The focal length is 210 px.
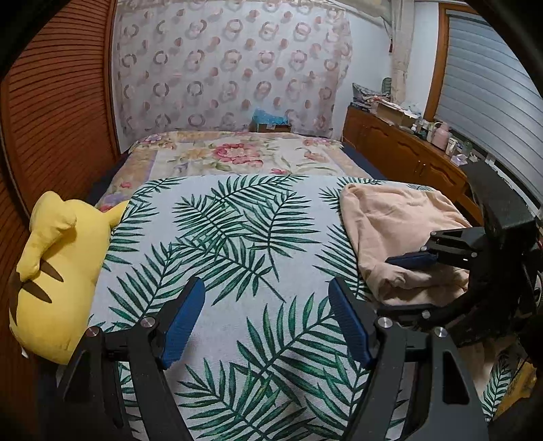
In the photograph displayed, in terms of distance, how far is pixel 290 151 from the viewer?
1102mm

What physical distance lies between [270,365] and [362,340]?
0.087 m

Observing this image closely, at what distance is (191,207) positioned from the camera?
24.0 centimetres

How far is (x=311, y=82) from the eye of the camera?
1596mm

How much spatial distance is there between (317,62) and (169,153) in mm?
1595

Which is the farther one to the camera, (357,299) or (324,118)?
(324,118)

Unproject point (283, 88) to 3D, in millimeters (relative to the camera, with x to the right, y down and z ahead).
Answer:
(163, -1272, 1600)

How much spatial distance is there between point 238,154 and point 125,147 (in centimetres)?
140.1

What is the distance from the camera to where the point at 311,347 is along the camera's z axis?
140mm

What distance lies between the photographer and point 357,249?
22.2cm

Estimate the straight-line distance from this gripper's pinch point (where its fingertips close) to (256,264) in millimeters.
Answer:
62

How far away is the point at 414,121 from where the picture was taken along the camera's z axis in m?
1.286

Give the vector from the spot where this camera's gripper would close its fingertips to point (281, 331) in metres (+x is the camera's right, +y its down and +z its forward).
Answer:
(0.012, 0.045, 0.017)

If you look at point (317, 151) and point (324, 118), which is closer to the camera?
point (317, 151)

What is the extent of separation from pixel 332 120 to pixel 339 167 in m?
1.236

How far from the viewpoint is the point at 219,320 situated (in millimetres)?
148

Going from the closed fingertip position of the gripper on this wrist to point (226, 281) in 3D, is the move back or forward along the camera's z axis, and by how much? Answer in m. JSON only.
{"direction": "forward", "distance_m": 0.044}

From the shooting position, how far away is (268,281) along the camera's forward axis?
0.594 feet

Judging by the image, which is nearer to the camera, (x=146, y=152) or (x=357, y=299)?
(x=357, y=299)

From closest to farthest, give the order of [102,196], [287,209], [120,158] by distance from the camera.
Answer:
[287,209], [102,196], [120,158]

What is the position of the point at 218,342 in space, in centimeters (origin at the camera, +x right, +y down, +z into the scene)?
(-3.4, 8.3, 13.5)

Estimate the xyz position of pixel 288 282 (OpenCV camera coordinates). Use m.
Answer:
(0.021, 0.048, 0.183)

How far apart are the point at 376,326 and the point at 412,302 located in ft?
0.461

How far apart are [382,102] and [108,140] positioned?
2.003m

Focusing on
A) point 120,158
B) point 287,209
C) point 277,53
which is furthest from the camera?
point 277,53

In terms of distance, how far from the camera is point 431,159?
1.064 meters

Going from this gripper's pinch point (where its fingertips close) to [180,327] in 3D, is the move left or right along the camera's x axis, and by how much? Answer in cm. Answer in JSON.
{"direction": "left", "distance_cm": 3.7}
